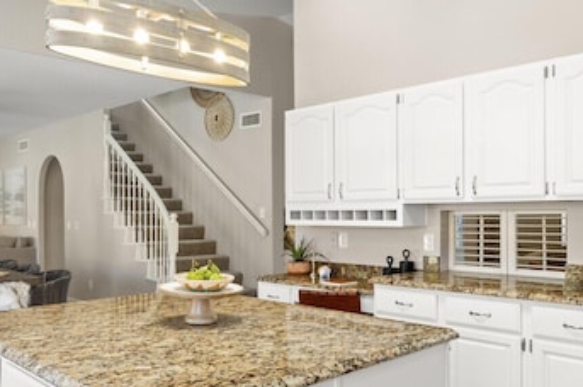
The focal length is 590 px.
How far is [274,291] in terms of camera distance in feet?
14.2

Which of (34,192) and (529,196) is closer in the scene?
(529,196)

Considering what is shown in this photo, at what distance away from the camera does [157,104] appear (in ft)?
29.2

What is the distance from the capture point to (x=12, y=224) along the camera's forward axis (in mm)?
10238

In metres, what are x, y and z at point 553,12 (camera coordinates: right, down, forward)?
(1.52, -1.05, 3.71)

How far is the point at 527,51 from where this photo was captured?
379 cm

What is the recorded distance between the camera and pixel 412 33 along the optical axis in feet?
14.2

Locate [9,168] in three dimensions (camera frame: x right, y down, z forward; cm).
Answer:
(-525, -46, 1049)

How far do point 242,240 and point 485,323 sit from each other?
14.3ft

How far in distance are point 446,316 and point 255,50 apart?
395cm

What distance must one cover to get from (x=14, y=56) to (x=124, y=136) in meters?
4.27

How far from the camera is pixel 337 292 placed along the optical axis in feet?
12.6

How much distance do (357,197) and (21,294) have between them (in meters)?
2.64

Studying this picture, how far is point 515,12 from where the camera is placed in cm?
386

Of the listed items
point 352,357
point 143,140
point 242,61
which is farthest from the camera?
point 143,140

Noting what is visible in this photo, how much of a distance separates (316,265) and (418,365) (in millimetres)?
2771

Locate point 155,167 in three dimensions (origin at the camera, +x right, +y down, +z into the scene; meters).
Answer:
(-2.17, -0.41, 9.16)

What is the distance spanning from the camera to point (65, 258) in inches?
369

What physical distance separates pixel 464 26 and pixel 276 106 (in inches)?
116

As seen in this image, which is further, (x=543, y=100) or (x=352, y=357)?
(x=543, y=100)

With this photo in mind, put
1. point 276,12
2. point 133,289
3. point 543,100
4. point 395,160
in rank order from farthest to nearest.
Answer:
1. point 133,289
2. point 276,12
3. point 395,160
4. point 543,100

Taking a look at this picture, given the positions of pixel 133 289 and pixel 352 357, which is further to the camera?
pixel 133 289

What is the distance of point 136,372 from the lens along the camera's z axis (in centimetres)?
151
